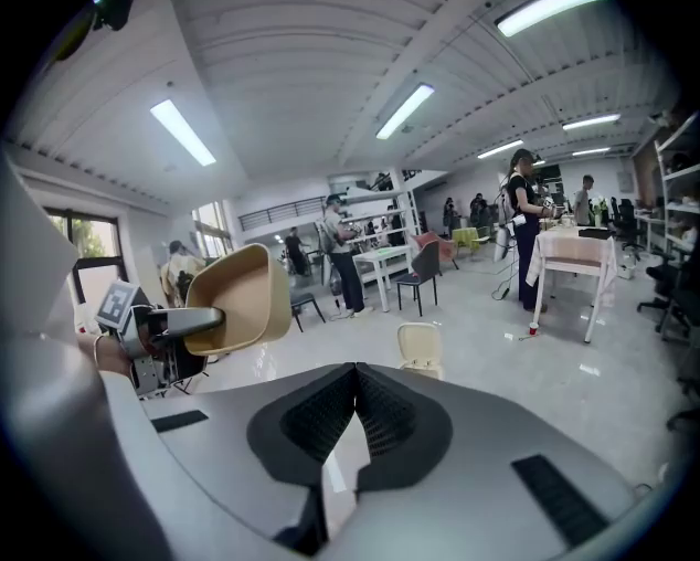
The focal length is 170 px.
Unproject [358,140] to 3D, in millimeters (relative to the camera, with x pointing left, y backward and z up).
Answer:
(-120, -2278, 2293)

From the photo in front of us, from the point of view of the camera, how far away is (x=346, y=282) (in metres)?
2.17

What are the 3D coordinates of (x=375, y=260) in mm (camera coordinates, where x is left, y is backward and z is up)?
(-306, -1941, 241)

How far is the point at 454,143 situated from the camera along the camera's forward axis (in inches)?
106.81

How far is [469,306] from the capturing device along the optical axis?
1.58 metres

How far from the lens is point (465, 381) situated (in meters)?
0.81

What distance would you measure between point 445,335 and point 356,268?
4.254 feet

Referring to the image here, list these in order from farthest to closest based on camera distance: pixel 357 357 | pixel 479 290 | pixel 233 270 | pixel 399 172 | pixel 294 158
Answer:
pixel 399 172, pixel 294 158, pixel 479 290, pixel 357 357, pixel 233 270

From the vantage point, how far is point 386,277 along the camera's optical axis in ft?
9.42

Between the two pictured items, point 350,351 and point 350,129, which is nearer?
point 350,351

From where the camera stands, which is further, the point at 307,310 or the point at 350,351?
the point at 307,310

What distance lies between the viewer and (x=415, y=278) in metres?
1.75

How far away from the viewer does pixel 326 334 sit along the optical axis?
1955mm

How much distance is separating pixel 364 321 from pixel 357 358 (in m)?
0.65

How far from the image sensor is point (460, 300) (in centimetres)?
175.2

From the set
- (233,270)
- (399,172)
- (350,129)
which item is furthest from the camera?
(399,172)

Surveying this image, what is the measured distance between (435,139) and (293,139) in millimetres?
2795

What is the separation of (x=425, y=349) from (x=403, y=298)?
1.76 meters

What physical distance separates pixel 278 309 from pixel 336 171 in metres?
3.86

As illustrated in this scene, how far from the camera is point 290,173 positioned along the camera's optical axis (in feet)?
9.96

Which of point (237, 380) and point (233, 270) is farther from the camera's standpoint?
point (237, 380)

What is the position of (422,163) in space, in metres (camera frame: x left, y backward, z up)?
(-1.885, -3.680, 3.091)

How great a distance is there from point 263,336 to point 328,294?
11.419ft
